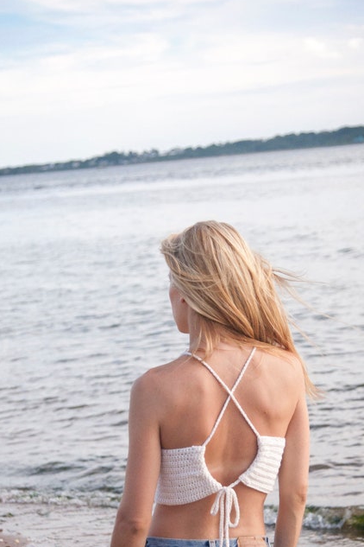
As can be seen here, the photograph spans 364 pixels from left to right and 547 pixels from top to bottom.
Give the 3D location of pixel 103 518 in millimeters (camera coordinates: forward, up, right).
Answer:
(8207, -2349, -763)

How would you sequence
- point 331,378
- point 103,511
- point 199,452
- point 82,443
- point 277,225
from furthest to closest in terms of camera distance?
1. point 277,225
2. point 331,378
3. point 82,443
4. point 103,511
5. point 199,452

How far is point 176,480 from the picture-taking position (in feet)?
7.66

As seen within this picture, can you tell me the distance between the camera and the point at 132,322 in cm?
1967

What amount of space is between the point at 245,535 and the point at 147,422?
1.43 ft

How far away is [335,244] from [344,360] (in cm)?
1744

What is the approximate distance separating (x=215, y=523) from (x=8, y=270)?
32.2 m

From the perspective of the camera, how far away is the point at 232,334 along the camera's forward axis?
2425mm

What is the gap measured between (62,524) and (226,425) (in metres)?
6.08

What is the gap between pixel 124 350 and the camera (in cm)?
1661

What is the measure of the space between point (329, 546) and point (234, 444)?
525cm

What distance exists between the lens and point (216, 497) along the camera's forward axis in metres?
2.34

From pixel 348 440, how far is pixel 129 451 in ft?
25.4

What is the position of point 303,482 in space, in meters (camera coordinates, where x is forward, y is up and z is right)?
(2.59, -0.63, 0.37)

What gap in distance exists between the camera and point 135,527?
2.32m

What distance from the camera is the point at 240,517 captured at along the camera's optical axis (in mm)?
2386

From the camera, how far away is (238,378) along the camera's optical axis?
237 centimetres

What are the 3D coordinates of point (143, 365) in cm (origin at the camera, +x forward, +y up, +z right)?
(1511, -162, -67)

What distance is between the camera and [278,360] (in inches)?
96.2

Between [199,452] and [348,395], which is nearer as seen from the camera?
[199,452]

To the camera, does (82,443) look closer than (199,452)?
No

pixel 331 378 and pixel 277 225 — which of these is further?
pixel 277 225

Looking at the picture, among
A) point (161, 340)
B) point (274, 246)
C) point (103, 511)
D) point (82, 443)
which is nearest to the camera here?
point (103, 511)
